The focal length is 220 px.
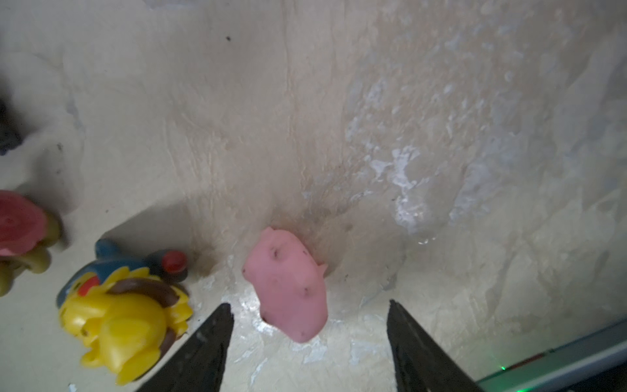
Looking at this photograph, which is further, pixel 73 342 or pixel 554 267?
pixel 73 342

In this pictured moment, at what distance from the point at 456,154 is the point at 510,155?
25 mm

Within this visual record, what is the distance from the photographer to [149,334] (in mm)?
87

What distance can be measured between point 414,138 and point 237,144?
0.291 feet

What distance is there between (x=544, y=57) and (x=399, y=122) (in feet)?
0.22

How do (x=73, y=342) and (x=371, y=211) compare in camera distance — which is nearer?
(x=371, y=211)

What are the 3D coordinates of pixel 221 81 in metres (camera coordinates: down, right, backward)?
(-0.052, -0.044, -0.110)

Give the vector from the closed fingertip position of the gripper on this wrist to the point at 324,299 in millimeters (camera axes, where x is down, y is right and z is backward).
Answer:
(-7, 7, -2)

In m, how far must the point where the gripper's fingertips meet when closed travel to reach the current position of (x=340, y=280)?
0.03

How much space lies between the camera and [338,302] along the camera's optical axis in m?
0.12

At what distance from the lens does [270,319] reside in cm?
9.6

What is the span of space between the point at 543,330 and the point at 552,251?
0.136 feet

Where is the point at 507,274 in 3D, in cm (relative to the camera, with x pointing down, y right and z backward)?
(4.0, 10.2, -11.4)

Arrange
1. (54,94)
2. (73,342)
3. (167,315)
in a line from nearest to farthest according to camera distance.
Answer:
(167,315), (54,94), (73,342)

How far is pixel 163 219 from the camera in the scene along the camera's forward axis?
0.401 feet

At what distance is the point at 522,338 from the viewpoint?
0.390 feet

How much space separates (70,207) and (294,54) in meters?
0.15

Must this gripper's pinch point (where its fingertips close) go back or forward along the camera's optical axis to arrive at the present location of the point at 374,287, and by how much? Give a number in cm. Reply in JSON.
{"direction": "forward", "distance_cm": 2.6}

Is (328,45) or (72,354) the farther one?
(72,354)

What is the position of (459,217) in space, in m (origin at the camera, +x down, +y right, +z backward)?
(0.012, 0.075, -0.111)

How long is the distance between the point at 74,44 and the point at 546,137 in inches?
9.24

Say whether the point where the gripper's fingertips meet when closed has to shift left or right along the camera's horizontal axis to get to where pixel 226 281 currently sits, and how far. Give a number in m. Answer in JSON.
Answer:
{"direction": "left", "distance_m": 0.047}

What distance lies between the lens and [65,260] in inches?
5.10

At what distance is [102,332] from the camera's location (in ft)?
0.27

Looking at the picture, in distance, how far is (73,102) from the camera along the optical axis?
116mm

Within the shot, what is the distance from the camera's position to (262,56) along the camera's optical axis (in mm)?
107

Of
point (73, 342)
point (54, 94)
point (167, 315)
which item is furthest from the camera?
point (73, 342)
